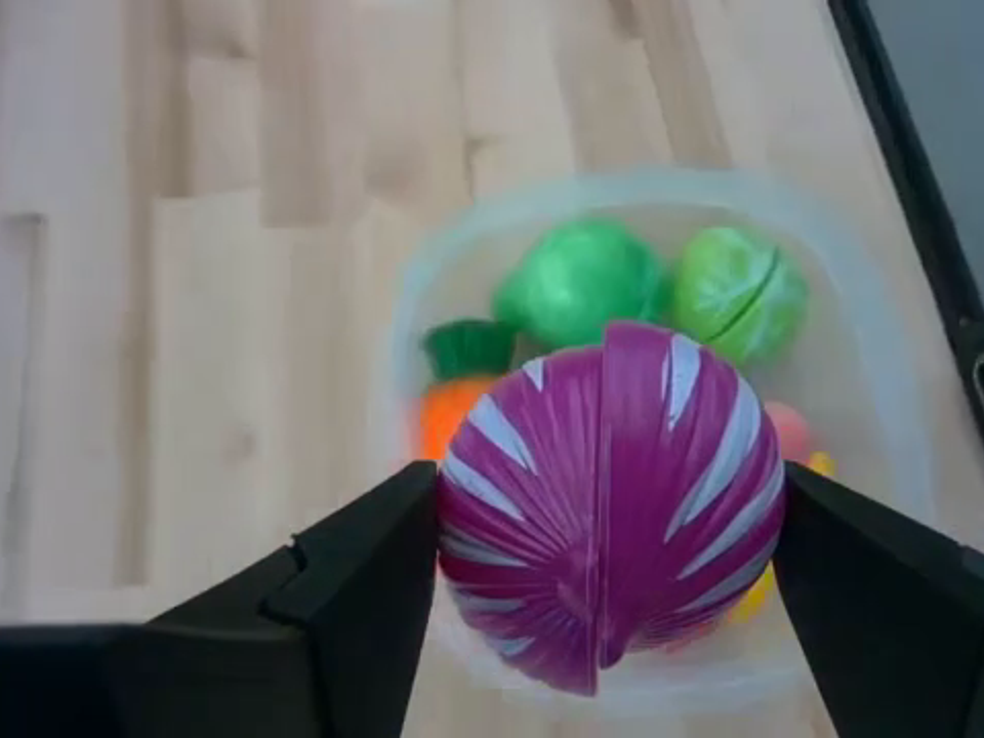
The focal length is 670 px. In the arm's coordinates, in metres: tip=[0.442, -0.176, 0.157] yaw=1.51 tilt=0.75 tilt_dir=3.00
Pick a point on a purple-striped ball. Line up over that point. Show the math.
Purple-striped ball: at (609, 503)
Spot straight below the gripper: (602, 490)
Offset right in the picture ≈ -0.002 m
Offset up in the picture ≈ -0.006 m
Picture right, in the arm's axes = (cos(yaw), sin(yaw)) = (cos(1.51), sin(1.51)) = (0.061, 0.998)
Picture up, in the arm's axes = (-sin(yaw), cos(yaw)) = (-0.998, 0.061)
Move = offset right × picture right + offset up × picture up = -0.002 × (0.061, 0.998) + (-0.006) × (-0.998, 0.061) = (0.006, -0.002) m
New position = tip + move = (0.442, -0.176) + (0.006, -0.002) = (0.448, -0.178) m
Length of the move = √(0.006² + (-0.002)²) = 0.006 m
Already lined up (within 0.02 m)? 0.006 < 0.02, so yes
